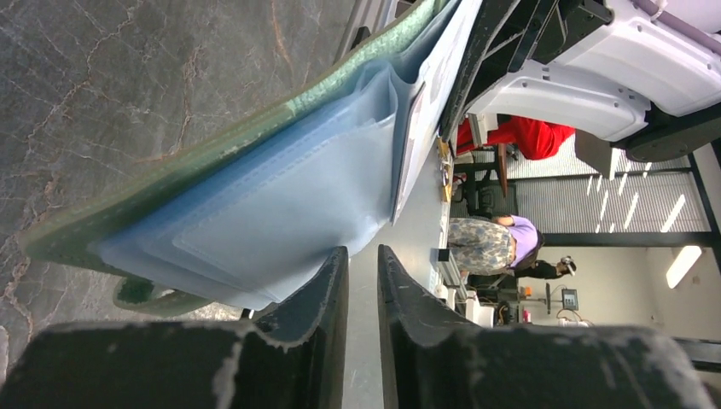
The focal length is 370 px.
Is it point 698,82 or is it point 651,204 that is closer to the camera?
point 698,82

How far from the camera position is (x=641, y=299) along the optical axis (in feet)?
13.283

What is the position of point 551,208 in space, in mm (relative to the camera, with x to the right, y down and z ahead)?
(2223, 50, 4236)

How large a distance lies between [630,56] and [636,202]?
456.0 centimetres

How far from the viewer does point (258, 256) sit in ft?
0.390

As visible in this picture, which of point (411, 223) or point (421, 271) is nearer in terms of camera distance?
point (411, 223)

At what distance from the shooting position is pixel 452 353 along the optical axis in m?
0.036

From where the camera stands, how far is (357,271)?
1.425 ft

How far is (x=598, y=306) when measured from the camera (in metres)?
4.199

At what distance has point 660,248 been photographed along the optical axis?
4016 mm

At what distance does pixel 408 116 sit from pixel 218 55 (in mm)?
191

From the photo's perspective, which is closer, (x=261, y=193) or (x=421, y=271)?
(x=261, y=193)

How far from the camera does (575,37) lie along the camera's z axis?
0.284m

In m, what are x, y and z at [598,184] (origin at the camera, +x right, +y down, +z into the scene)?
(2.709, -0.233, 4.123)

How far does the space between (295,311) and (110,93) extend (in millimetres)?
171

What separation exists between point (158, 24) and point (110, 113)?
0.208ft

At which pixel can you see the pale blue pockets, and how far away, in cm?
[281,205], 10.6 cm

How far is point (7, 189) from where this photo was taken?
148 mm
